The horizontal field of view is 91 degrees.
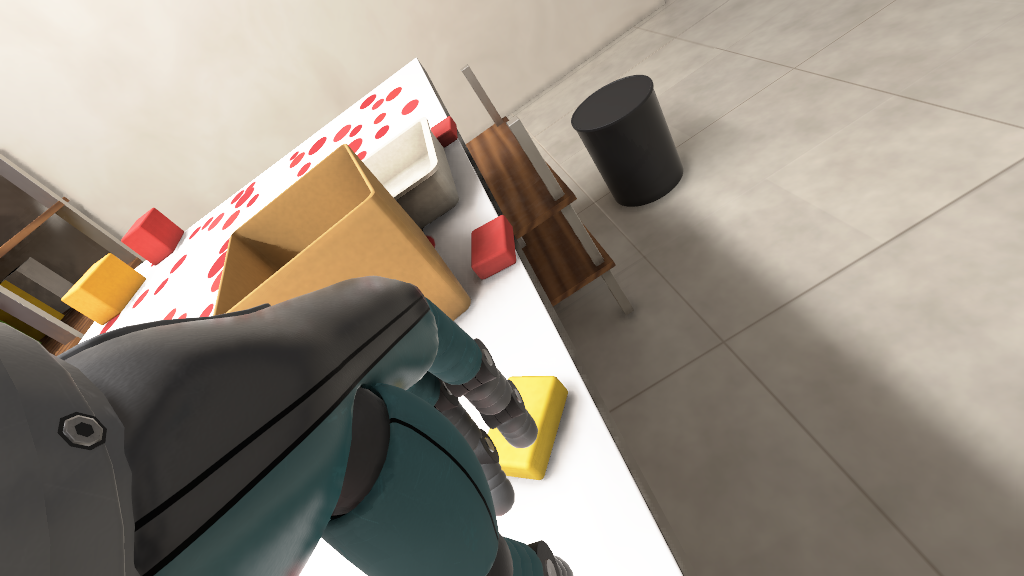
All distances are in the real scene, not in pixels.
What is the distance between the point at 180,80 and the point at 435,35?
1216 millimetres

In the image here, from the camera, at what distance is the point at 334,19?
2374 mm

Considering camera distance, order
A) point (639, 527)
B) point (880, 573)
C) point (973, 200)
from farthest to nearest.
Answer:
point (973, 200), point (880, 573), point (639, 527)

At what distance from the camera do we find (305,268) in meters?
0.34

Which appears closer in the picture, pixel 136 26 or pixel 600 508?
pixel 600 508

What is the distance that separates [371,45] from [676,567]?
271.9 centimetres

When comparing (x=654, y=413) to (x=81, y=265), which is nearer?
(x=654, y=413)

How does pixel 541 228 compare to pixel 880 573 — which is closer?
pixel 880 573

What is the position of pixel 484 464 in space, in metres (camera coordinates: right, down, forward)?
(-0.010, 0.066, 0.187)

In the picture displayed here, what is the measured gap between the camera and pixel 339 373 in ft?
0.27

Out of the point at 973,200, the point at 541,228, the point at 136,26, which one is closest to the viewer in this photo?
the point at 973,200

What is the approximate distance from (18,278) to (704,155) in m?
3.12

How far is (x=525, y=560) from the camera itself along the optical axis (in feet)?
0.41

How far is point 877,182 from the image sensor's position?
1.22 metres

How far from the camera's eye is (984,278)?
37.29 inches

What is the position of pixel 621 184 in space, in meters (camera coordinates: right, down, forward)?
(0.349, -0.330, 1.603)

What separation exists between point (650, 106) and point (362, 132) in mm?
859

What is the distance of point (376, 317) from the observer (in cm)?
10.6

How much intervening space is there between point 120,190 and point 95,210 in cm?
17.6

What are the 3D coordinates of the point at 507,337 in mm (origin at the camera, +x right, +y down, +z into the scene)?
(-3, 35, 355)

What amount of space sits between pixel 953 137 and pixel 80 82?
3.23 meters

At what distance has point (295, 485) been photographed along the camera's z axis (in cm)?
6.4

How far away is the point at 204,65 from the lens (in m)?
2.35
